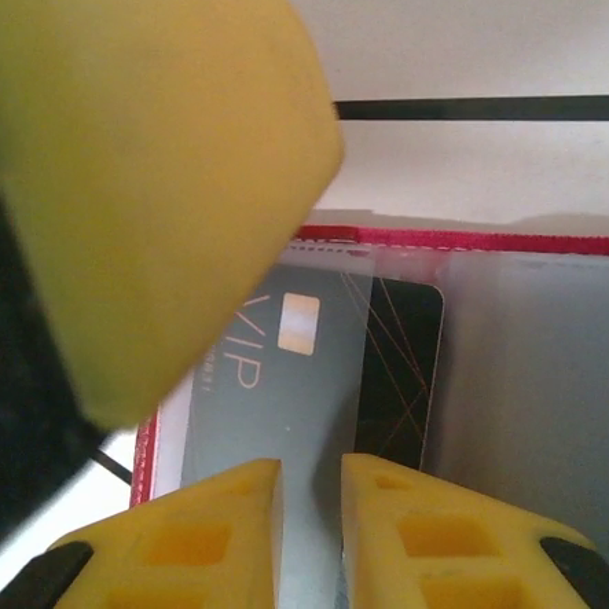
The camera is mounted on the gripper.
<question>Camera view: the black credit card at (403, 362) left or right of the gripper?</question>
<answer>Hmm, right.</answer>
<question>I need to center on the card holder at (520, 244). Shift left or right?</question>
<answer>My answer: right.</answer>
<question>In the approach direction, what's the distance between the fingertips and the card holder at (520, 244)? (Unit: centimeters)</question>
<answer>It's 1.3 centimeters.</answer>
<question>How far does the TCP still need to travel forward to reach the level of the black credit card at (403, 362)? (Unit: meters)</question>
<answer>0.014 meters ahead.</answer>
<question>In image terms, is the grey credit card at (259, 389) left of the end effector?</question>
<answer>Yep</answer>
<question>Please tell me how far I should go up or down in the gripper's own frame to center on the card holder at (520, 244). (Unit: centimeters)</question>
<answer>Shift 3.9 centimeters up.</answer>
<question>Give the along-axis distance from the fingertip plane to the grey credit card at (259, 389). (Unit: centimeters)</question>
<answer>I'd say 2.7 centimeters.</answer>
